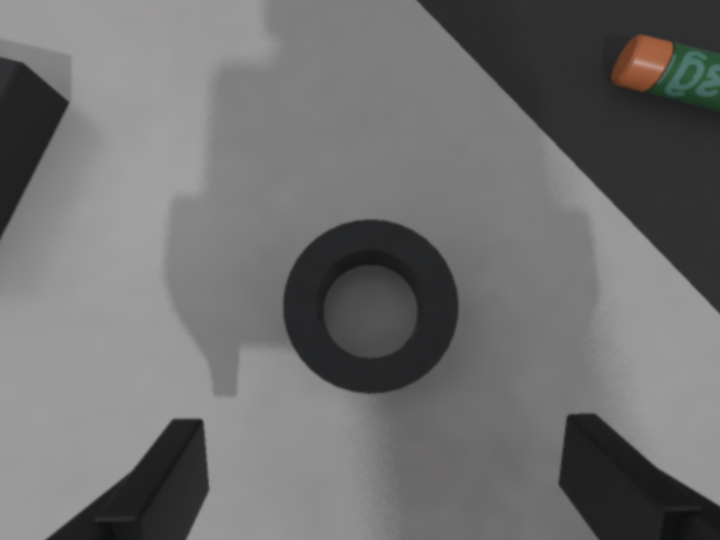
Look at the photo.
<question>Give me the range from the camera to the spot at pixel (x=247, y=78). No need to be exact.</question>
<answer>The camera is 16 cm from the spot at pixel (x=247, y=78).</answer>
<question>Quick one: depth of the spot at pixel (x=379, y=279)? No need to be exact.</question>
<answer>I'd say 13 cm.</answer>
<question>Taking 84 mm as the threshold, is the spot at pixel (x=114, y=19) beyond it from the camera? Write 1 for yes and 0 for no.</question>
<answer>1</answer>
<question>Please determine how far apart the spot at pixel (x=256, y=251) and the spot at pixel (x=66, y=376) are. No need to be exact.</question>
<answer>Just about 8 cm.</answer>
